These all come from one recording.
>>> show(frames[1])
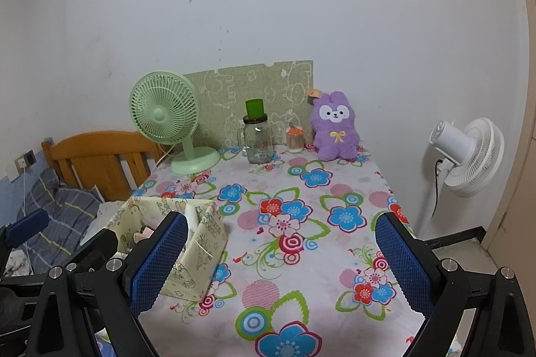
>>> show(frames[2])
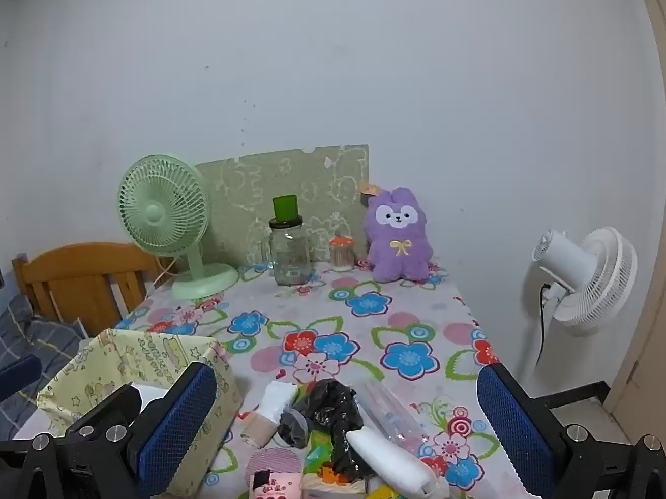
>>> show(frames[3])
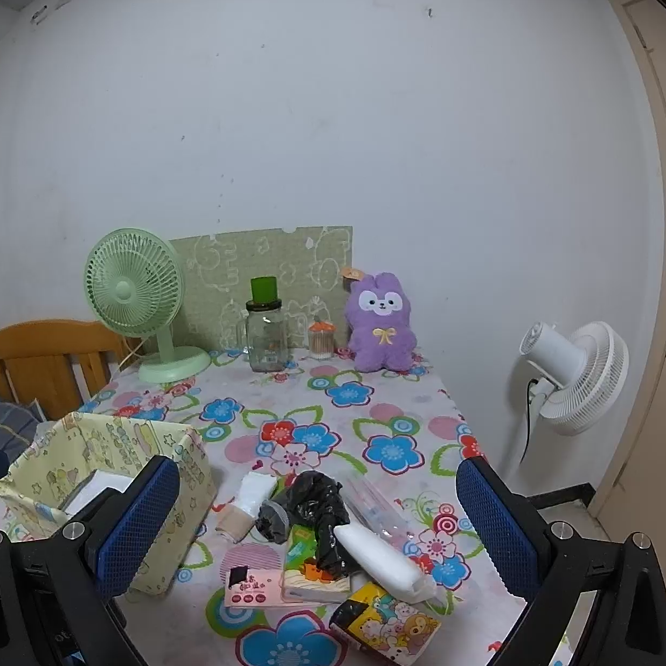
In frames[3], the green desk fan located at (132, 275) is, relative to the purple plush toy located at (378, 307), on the left.
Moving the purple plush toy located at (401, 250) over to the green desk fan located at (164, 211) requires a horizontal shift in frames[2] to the left.
